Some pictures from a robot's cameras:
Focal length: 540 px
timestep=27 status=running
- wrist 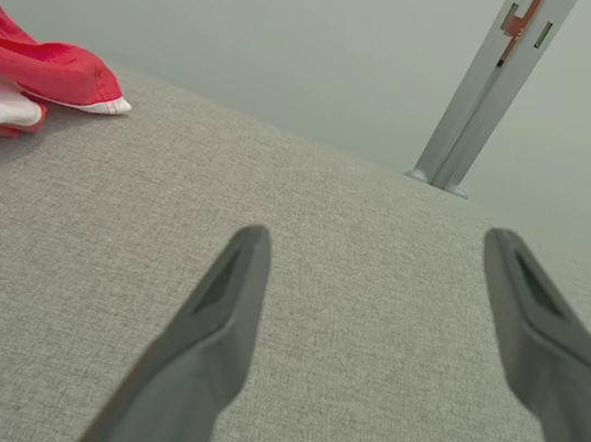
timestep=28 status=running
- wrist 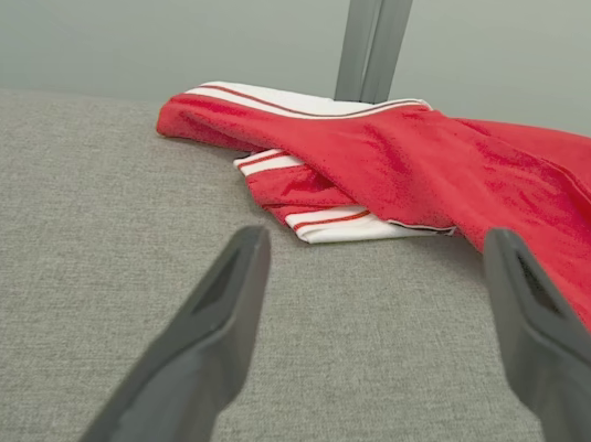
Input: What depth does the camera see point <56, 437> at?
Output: Around 19.7 cm
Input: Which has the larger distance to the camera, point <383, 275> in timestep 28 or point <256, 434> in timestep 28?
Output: Point <383, 275> in timestep 28
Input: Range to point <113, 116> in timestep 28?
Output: Around 38.6 cm
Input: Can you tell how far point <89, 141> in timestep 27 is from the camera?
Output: Around 34.7 cm
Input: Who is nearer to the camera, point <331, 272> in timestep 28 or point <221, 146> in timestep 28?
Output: Point <331, 272> in timestep 28
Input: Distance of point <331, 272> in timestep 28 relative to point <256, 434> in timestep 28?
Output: Around 9.2 cm
